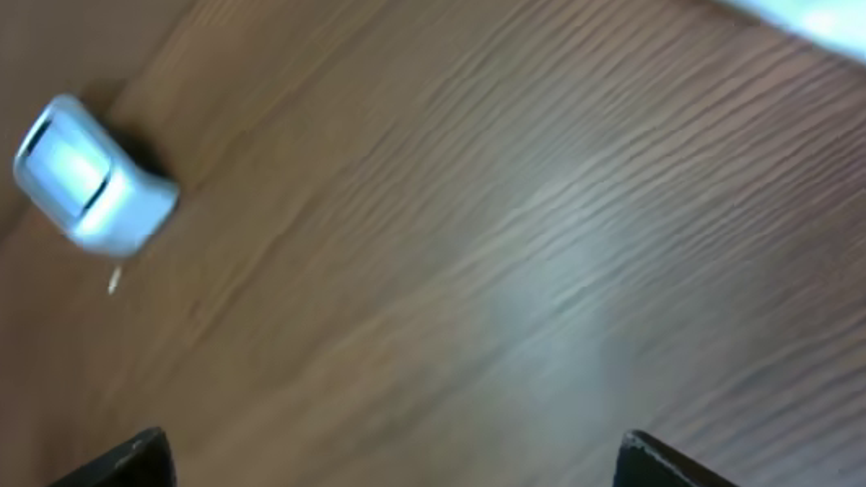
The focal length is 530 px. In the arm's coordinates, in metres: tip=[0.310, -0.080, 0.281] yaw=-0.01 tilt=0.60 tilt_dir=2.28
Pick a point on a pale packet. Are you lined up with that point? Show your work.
Pale packet: pixel (829, 7)
Spot straight below the gripper: (570, 318)
Offset right in the image: about 0.143 m
Offset up in the image: about 0.184 m
Image right, in the arm's axes = (cos(yaw), sin(yaw)) = (cos(-0.01), sin(-0.01)) = (1.000, -0.010)
Image up, in the arm's axes = (-sin(yaw), cos(yaw)) = (0.010, 1.000)
Move = offset right * image right + offset up * image up = 0.143 * (1.000, -0.010) + 0.184 * (0.010, 1.000) = (0.145, 0.183) m
Goal = tip + move = (0.310, -0.080) + (0.145, 0.183) = (0.455, 0.103) m
Distance to move = sqrt(0.145^2 + 0.183^2) = 0.233 m
Lined up (within 0.02 m)? 0.233 >= 0.02, so no
